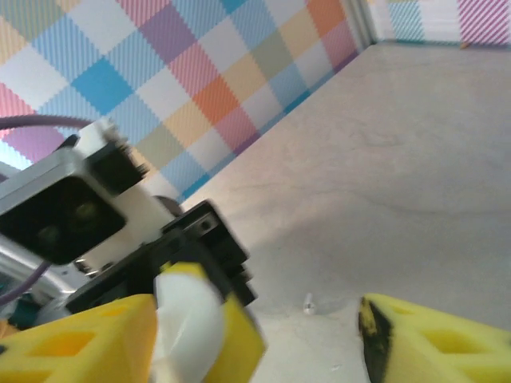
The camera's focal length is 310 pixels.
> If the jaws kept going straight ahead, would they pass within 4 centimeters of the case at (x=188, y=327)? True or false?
True
